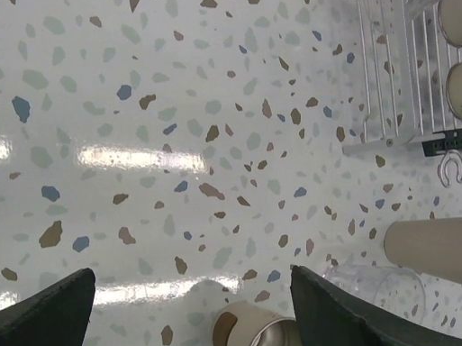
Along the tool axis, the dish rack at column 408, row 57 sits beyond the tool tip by 0.266 m.
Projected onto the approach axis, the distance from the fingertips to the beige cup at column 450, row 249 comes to 0.146 m.
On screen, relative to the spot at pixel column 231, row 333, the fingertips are higher.
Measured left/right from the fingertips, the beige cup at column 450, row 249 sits 0.274 m to the right.
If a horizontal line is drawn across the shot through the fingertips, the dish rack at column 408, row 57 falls above it.
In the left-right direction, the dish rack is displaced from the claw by 0.206 m to the right.
